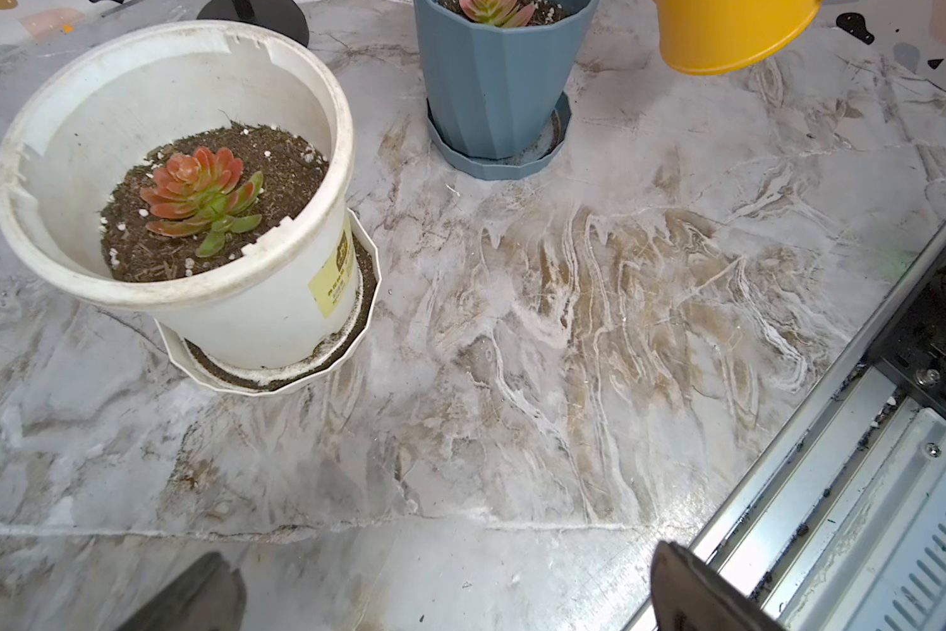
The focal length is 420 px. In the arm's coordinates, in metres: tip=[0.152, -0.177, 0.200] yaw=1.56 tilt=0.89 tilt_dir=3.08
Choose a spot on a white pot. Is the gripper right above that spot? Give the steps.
White pot: pixel (164, 83)
Going straight down, the gripper lands at: (427, 547)
Error right in the image ≈ -0.160 m
Error up in the image ≈ 0.231 m
Image right, in the arm's axes = (cos(yaw), sin(yaw)) = (cos(1.56), sin(1.56)) = (0.011, 1.000)
Image up, in the arm's axes = (-sin(yaw), cos(yaw)) = (-1.000, 0.011)
Move = error right × image right + error up × image up = -0.160 × (0.011, 1.000) + 0.231 × (-1.000, 0.011) = (-0.233, -0.157) m
New position = tip + move = (0.152, -0.177) + (-0.233, -0.157) = (-0.081, -0.334) m
Length of the move = √((-0.233)² + (-0.157)²) = 0.281 m
Lined up (within 0.02 m)? 0.281 ≥ 0.02, so no
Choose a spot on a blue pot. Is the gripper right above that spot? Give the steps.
Blue pot: pixel (497, 73)
Going straight down, the gripper lands at: (427, 547)
Error right in the image ≈ 0.041 m
Error up in the image ≈ 0.279 m
Image right, in the arm's axes = (cos(yaw), sin(yaw)) = (cos(1.56), sin(1.56)) = (0.011, 1.000)
Image up, in the arm's axes = (-sin(yaw), cos(yaw)) = (-1.000, 0.011)
Move = error right × image right + error up × image up = 0.041 × (0.011, 1.000) + 0.279 × (-1.000, 0.011) = (-0.279, 0.044) m
New position = tip + move = (0.152, -0.177) + (-0.279, 0.044) = (-0.127, -0.133) m
Length of the move = √((-0.279)² + 0.044²) = 0.282 m
Lined up (within 0.02 m)? 0.282 ≥ 0.02, so no
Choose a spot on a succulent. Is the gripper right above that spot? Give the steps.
Succulent: pixel (194, 196)
Going straight down, the gripper lands at: (427, 547)
Error right in the image ≈ -0.133 m
Error up in the image ≈ 0.164 m
Image right, in the arm's axes = (cos(yaw), sin(yaw)) = (cos(1.56), sin(1.56)) = (0.011, 1.000)
Image up, in the arm's axes = (-sin(yaw), cos(yaw)) = (-1.000, 0.011)
Move = error right × image right + error up × image up = -0.133 × (0.011, 1.000) + 0.164 × (-1.000, 0.011) = (-0.165, -0.131) m
New position = tip + move = (0.152, -0.177) + (-0.165, -0.131) = (-0.013, -0.308) m
Length of the move = √((-0.165)² + (-0.131)²) = 0.211 m
Lined up (within 0.02 m)? 0.211 ≥ 0.02, so no
